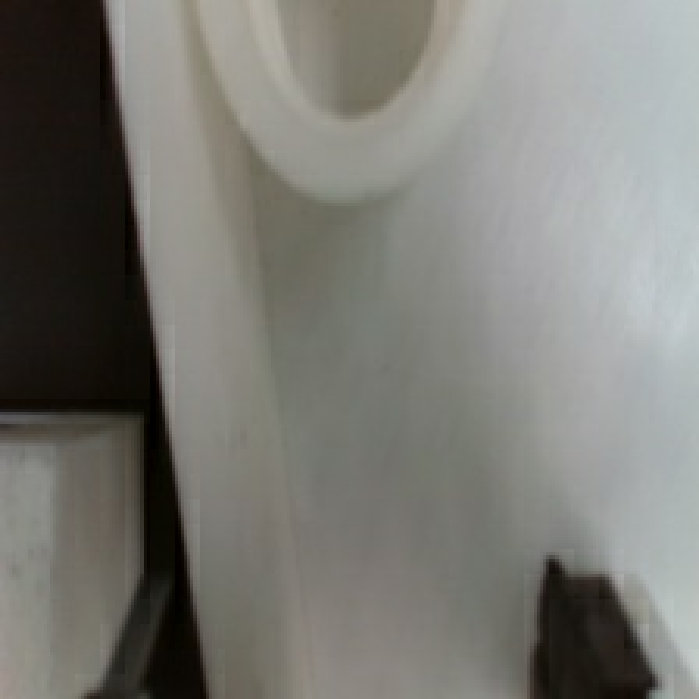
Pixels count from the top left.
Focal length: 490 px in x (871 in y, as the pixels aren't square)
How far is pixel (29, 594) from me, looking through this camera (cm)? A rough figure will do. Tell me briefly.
The depth of pixel (29, 594) is 8 centimeters.
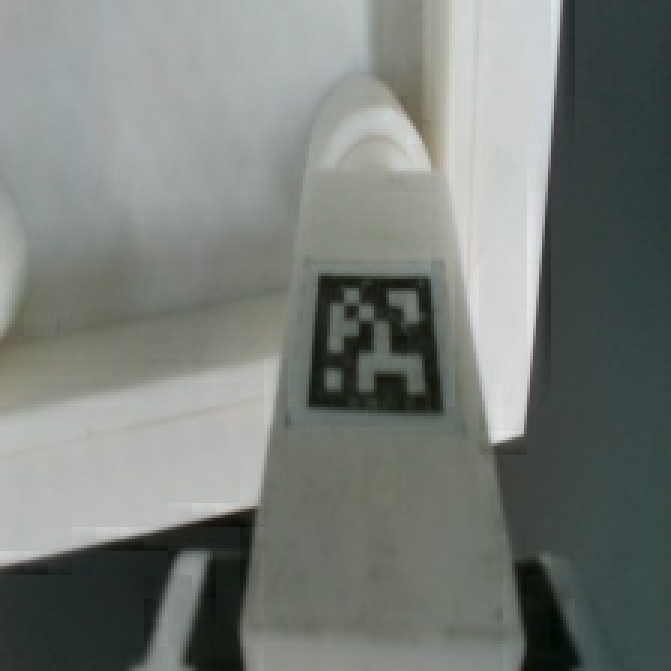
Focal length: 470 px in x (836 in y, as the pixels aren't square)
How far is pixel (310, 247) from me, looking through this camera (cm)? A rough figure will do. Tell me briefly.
The depth of pixel (310, 247) is 9 centimeters.
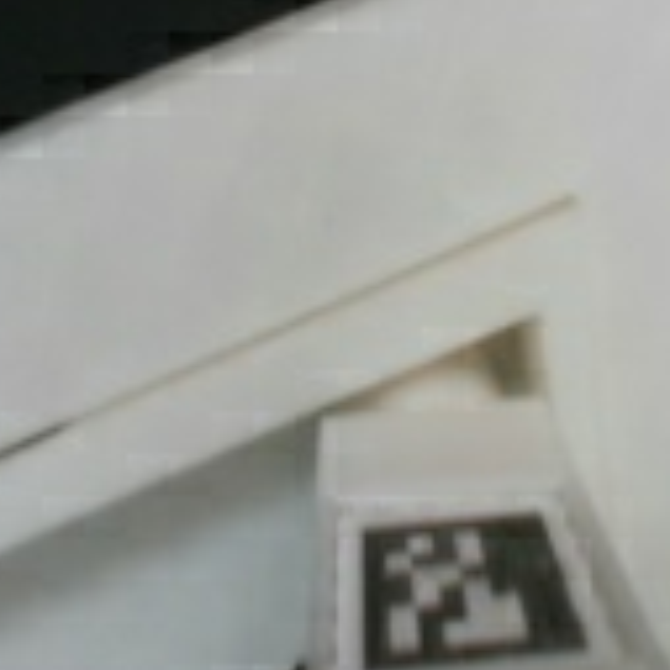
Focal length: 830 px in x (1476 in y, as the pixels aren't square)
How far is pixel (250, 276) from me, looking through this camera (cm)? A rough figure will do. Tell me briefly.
The depth of pixel (250, 276) is 11 centimeters.
